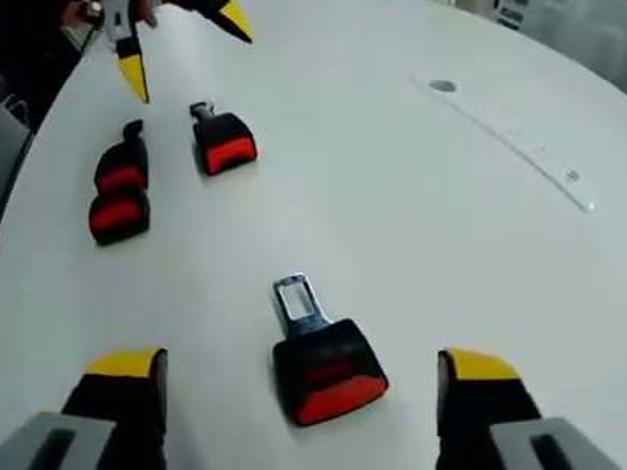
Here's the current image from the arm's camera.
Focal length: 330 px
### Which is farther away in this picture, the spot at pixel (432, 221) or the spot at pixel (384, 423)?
spot at pixel (432, 221)

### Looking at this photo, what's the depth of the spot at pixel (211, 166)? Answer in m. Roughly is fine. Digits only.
0.26

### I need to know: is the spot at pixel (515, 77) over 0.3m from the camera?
yes

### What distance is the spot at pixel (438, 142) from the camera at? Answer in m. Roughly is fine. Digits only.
0.30

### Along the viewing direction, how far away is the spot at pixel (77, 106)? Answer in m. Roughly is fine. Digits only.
0.43

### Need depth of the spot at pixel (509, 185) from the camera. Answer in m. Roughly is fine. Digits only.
0.26

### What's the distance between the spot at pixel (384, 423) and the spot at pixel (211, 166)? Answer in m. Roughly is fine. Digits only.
0.23

